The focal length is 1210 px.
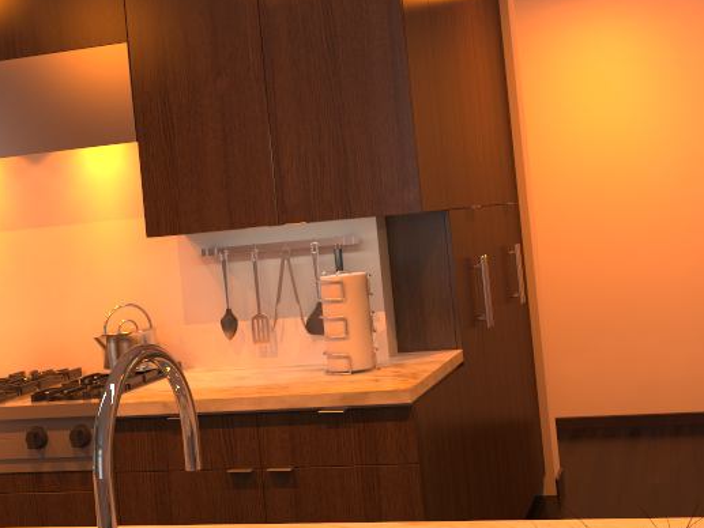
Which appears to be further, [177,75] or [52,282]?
[52,282]

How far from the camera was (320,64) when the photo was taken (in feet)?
11.8

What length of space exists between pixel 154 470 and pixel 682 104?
4.60 meters

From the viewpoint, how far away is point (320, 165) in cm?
362

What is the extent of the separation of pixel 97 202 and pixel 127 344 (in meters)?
0.56

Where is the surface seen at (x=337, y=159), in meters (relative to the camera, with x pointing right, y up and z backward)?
(-0.05, 0.31, -3.60)

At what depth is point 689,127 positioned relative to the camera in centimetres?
701

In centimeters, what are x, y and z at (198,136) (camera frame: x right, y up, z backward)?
(-48, 39, -371)

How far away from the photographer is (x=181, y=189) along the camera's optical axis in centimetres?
374

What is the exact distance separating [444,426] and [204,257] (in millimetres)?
1021

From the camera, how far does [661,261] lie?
7.11 meters

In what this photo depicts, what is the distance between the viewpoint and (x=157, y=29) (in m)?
3.73

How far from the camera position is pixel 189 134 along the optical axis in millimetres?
3717

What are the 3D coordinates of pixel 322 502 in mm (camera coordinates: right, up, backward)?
(-83, -645, -3316)

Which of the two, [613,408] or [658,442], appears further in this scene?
[613,408]

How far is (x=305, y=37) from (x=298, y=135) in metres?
0.30

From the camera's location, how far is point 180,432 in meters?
3.41

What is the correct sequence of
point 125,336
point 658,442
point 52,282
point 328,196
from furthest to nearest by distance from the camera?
point 658,442
point 52,282
point 125,336
point 328,196

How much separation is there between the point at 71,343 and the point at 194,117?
1.01 meters

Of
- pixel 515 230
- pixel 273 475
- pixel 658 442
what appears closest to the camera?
pixel 273 475

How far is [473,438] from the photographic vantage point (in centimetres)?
402

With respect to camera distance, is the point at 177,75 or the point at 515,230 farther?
the point at 515,230

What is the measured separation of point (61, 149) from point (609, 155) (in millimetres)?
4119
